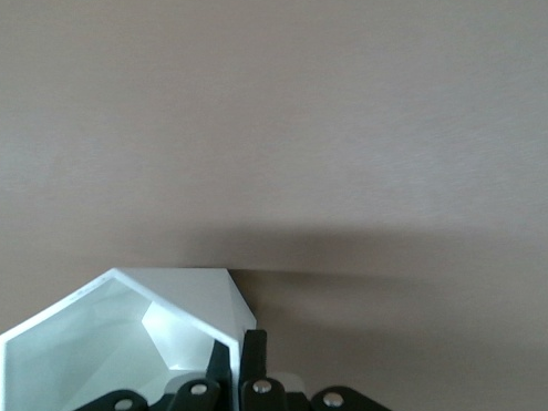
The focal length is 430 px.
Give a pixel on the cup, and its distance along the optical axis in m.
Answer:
(101, 347), 0.179 m

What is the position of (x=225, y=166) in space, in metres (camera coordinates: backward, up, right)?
(-0.245, 0.022, -0.028)

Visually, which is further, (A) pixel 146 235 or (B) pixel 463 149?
(A) pixel 146 235

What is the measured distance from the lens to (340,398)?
10.9 centimetres

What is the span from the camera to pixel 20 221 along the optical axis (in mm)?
279

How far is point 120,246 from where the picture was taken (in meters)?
0.26

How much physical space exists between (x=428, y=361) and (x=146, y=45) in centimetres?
23.9

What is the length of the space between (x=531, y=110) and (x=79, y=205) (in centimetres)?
26.0

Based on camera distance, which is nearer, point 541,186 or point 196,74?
point 541,186

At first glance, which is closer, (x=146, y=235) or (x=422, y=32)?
(x=422, y=32)

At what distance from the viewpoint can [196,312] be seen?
144mm

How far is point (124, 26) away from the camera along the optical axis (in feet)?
0.86

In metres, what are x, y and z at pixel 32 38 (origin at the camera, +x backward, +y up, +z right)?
(-0.279, 0.111, -0.160)

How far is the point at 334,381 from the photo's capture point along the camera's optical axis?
0.23m

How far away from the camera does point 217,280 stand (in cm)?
20.6

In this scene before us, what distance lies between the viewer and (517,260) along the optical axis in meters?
0.21

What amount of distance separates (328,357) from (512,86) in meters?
0.17

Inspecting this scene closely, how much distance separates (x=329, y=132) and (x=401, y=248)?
7.2 centimetres
